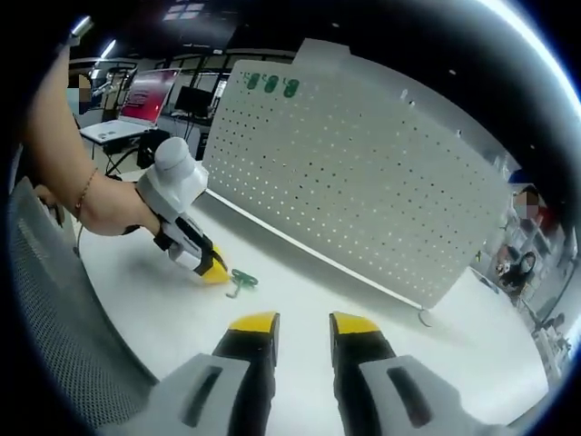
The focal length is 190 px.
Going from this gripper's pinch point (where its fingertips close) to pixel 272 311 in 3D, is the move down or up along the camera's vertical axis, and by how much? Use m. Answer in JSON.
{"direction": "down", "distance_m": 0.073}

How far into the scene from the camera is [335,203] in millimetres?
378

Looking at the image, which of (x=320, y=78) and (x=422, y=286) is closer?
(x=320, y=78)

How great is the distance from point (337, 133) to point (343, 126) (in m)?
0.019

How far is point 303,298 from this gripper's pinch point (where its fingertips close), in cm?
19.0

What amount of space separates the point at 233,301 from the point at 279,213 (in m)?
0.229

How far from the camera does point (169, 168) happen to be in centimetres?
14.4

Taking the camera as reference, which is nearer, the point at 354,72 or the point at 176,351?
the point at 176,351

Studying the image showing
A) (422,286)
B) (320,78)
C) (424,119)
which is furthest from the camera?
(422,286)

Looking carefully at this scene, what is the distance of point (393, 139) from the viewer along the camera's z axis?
300 mm

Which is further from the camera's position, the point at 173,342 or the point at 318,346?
the point at 318,346

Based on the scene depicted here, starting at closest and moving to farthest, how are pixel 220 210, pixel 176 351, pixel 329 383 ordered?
1. pixel 176 351
2. pixel 329 383
3. pixel 220 210

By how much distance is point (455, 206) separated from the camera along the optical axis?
0.290 m

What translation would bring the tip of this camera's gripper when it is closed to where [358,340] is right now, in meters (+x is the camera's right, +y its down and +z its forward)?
(0.014, -0.002, -0.054)

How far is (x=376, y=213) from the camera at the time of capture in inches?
13.98

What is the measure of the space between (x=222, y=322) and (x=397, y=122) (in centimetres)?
42.5

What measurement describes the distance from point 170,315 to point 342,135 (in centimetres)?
40.1

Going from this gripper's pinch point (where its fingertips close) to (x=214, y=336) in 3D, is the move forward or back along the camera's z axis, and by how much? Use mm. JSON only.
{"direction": "forward", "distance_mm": 58}

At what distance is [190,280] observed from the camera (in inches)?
9.46

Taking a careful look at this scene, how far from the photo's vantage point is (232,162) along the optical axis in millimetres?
429

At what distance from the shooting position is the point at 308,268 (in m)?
0.380

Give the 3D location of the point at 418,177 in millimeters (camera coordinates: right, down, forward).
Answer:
(217, -85, 305)

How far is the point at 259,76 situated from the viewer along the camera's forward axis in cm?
33.8

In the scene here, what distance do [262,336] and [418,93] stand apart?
3220mm

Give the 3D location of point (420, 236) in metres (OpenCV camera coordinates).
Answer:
(0.240, 0.028, 0.335)

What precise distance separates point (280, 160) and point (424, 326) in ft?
1.627

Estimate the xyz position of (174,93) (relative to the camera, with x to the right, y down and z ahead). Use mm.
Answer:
(-3430, -3502, 3420)
